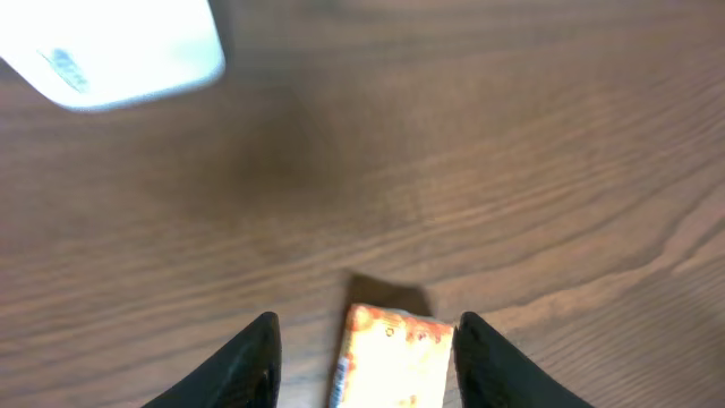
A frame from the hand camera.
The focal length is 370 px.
Q: Seen from the camera, which is farther off, the spot at column 331, row 392 or the spot at column 495, row 201?
A: Ranking the spot at column 331, row 392 and the spot at column 495, row 201 by depth, the farther comes out as the spot at column 495, row 201.
Q: Quick one: depth of the spot at column 206, row 246?
A: From where the picture was taken, the spot at column 206, row 246 is about 19.8cm away.
Q: Is the spot at column 545, row 277 in front of the spot at column 138, row 88, as seen from the camera? (yes/no)
A: No.
